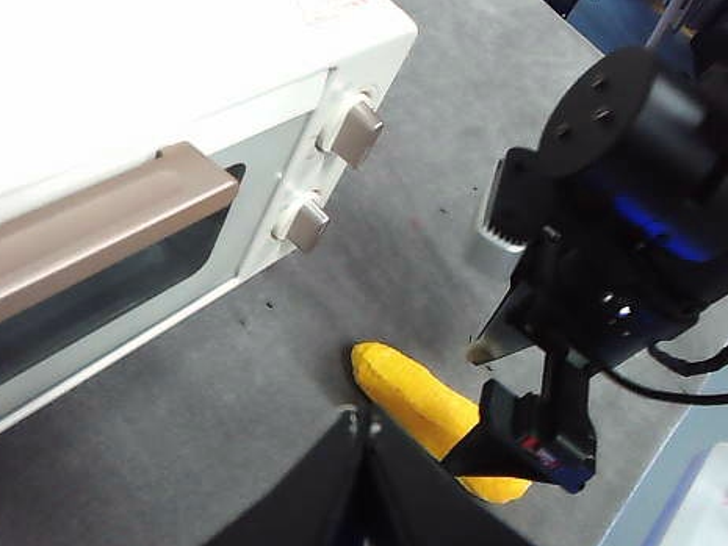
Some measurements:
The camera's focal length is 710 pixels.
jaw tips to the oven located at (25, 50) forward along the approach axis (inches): 5.6
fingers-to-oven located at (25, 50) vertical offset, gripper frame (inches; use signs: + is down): -2.4
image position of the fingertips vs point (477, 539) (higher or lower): higher
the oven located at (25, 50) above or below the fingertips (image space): above
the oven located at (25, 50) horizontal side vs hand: left
